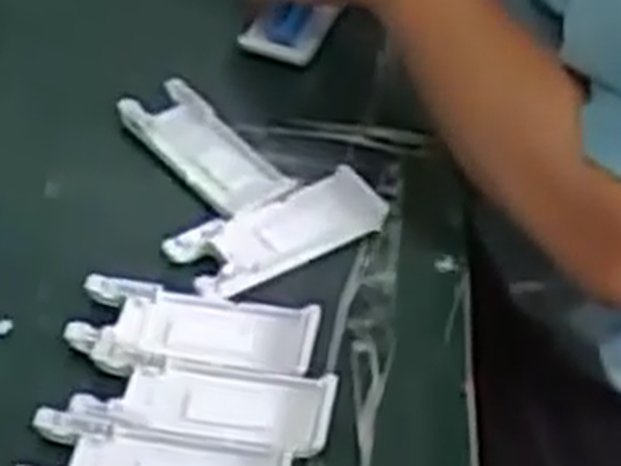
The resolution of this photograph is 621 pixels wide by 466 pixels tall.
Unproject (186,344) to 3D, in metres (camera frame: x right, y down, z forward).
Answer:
(-0.055, 0.049, 0.578)

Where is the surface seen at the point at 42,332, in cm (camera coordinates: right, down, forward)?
(-11.9, 4.4, 58.7)

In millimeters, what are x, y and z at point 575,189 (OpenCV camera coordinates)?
(114, -19, 552)

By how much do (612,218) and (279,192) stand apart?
17.5cm

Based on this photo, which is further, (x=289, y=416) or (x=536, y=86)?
(x=536, y=86)

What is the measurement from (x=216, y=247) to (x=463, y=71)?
0.16 metres

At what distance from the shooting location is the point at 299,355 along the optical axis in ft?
1.87

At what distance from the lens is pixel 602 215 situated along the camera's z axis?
556 mm

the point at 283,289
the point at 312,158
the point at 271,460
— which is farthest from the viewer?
the point at 312,158

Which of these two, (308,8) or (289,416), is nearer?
(289,416)

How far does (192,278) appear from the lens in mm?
602

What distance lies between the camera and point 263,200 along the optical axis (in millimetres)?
648

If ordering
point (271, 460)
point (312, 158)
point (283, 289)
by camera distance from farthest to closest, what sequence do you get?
point (312, 158) → point (283, 289) → point (271, 460)

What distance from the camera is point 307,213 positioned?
2.071 ft

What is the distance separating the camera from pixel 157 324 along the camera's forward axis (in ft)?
1.94

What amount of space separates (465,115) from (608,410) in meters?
0.20

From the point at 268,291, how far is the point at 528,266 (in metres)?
0.24

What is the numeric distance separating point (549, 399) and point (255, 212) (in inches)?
8.45

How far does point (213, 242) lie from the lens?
62.0 centimetres

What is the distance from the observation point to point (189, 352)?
57.3 centimetres

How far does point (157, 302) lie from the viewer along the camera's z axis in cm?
59.7

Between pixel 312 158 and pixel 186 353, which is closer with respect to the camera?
pixel 186 353

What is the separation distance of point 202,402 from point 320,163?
17.2cm
